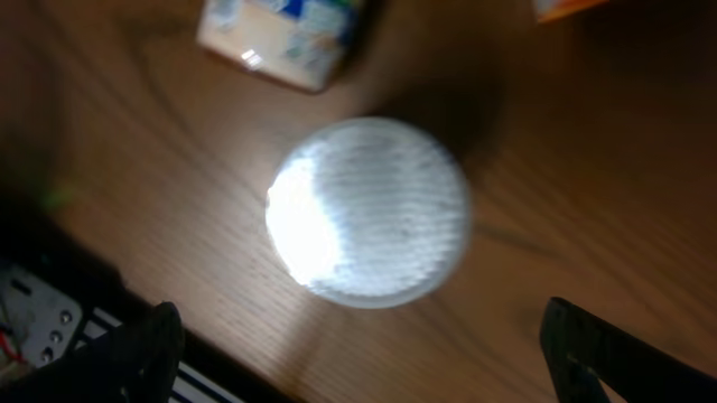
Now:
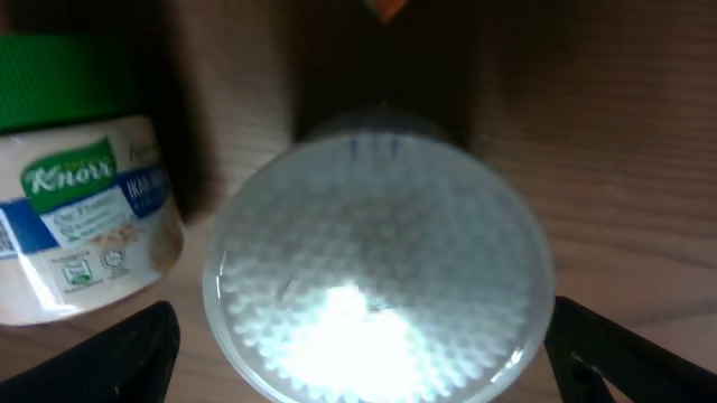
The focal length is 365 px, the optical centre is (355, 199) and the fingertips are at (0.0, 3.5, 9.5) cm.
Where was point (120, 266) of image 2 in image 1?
[312, 64]
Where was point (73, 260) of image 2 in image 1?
[297, 38]
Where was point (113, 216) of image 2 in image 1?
[330, 30]
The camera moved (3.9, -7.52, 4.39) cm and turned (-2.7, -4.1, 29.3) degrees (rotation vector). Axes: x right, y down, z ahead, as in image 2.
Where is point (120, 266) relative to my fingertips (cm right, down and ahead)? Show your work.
Same point in image 1: (312, 64)
Lens distortion: small
Without the rotation = (312, 64) rotated by (2.7, 4.1, -29.3) degrees = (272, 79)
Parallax in y = 79 - 266 = -187 px
Pixels from centre = 79 - 199 = -120 px
Depth = (focal length * move down - pixels from centre * move ahead) / parallax = (365 * (-7.52) - (-120) * 4.39) / (-187) = (-2744.8 - (-526.8)) / (-187) = -2218 / (-187) = 11.9 cm
Right of the camera = (x - centre x) * depth / focal length = (120 - 355) * 11.9 / 365 = -7.7 cm
Down from the camera = (y - centre y) * depth / focal length = (266 - 199) * 11.9 / 365 = 2.2 cm
From the fingertips = (right, down, depth) - fingertips = (-7.7, 2.2, 11.9) - (0.0, 3.5, 9.5) = (-7.7, -1.3, 2.4) cm
Is that point where the fingertips would close? no
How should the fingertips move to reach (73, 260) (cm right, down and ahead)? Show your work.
Same point in image 1: (297, 38)
Lens distortion: small
Without the rotation = (297, 38) rotated by (2.7, 4.1, -29.3) degrees = (246, 64)
Parallax in y = 64 - 260 = -196 px
Pixels from centre = 64 - 199 = -135 px
Depth = (focal length * move down - pixels from centre * move ahead) / parallax = (365 * (-7.52) - (-135) * 4.39) / (-196) = (-2744.8 - (-592.65)) / (-196) = -2152.15 / (-196) = 11.0 cm
Right of the camera = (x - centre x) * depth / focal length = (73 - 355) * 11.0 / 365 = -8.5 cm
Down from the camera = (y - centre y) * depth / focal length = (260 - 199) * 11.0 / 365 = 1.8 cm
From the fingertips = (right, down, depth) - fingertips = (-8.5, 1.8, 11.0) - (0.0, 3.5, 9.5) = (-8.5, -1.7, 1.5) cm
Is that point where the fingertips would close? no
